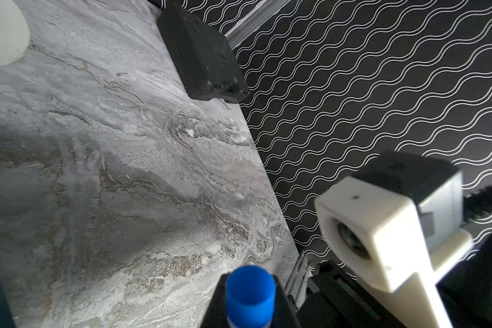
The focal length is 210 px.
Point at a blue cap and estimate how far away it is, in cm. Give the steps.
Pixel: (251, 283)
Endpoints: (226, 298), (274, 298)
Apparent span = 274 − 226 = 48 px
True span ≈ 1.5 cm
Depth = focal length × true span / apparent span = 210 × 1.5 / 48 = 6.6 cm
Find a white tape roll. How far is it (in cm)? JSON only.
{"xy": [5, 25], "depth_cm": 21.5}
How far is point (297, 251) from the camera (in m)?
0.66
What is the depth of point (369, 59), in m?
0.56
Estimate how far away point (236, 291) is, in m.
0.06
